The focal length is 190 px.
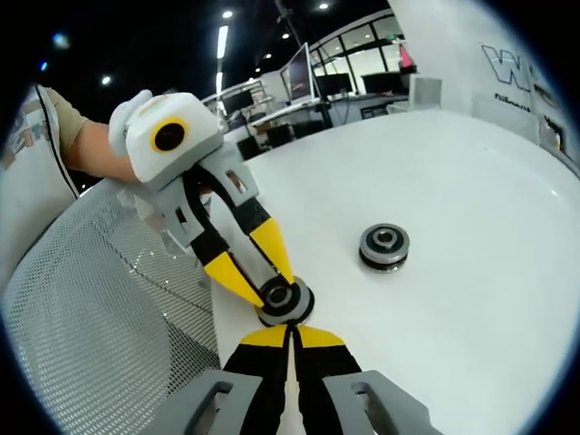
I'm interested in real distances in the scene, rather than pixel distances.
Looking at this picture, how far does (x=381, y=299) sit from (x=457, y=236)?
4.11 inches

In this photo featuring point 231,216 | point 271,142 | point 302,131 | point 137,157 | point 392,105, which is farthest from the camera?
point 271,142

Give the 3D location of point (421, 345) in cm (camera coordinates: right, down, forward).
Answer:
(8.4, 7.4, 8.6)

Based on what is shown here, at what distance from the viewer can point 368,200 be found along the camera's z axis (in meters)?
0.220

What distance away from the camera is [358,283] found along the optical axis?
5.61 inches

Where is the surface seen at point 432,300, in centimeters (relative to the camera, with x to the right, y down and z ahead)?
(10.3, 5.1, 10.6)

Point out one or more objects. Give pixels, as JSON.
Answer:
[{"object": "rubber ring", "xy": [306, 305]}]

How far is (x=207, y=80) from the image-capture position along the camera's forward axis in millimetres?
2830

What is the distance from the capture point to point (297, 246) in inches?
7.78

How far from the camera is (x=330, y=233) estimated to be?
197 mm

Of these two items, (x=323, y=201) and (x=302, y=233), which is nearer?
(x=302, y=233)

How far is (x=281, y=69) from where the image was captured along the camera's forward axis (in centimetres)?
340.5

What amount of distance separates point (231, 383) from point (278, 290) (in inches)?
3.70

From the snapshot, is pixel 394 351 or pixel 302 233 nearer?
pixel 394 351

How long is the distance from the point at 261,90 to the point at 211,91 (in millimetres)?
1187

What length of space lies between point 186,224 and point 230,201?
0.039 metres

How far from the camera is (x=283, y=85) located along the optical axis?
11.698 ft

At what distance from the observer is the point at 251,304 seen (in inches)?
6.17
